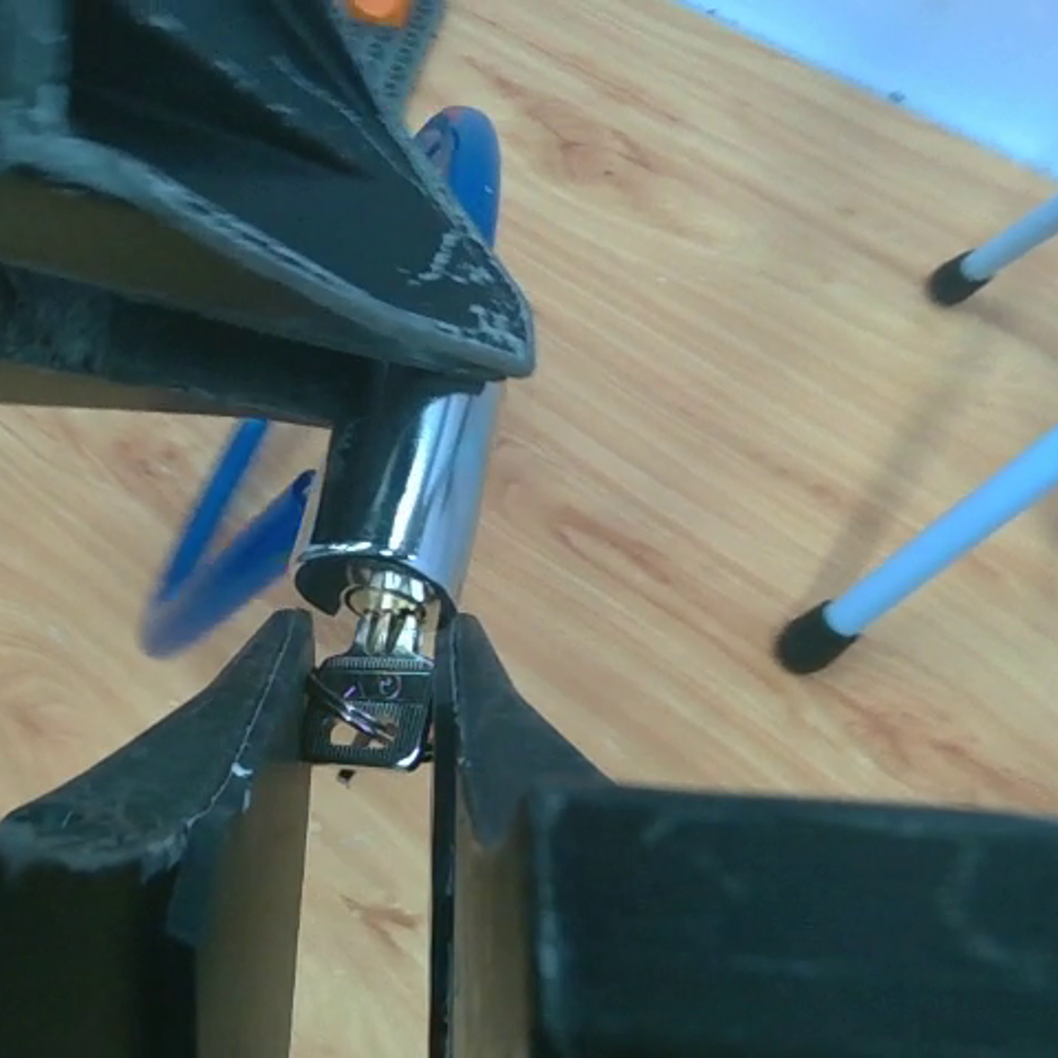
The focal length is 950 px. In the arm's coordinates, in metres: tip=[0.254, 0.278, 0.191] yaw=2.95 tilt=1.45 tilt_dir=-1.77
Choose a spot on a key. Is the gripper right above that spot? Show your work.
Key: pixel (366, 702)
Where the gripper would land: (360, 638)
Gap right in the picture ≈ 0.002 m
Gap up in the picture ≈ -0.019 m
Picture right, in the arm's axes = (cos(yaw), sin(yaw)) = (cos(2.95), sin(2.95)) = (-0.982, 0.190)
Picture up, in the arm's axes = (-sin(yaw), cos(yaw)) = (-0.190, -0.982)
Move = gap right * picture right + gap up * picture up = 0.002 * (-0.982, 0.190) + (-0.019) * (-0.190, -0.982) = (0.002, 0.019) m
New position = tip + move = (0.254, 0.278) + (0.002, 0.019) = (0.256, 0.297) m
Length of the move = sqrt(0.002^2 + 0.019^2) = 0.019 m
Lined up (within 0.02 m)? 0.019 < 0.02, so yes
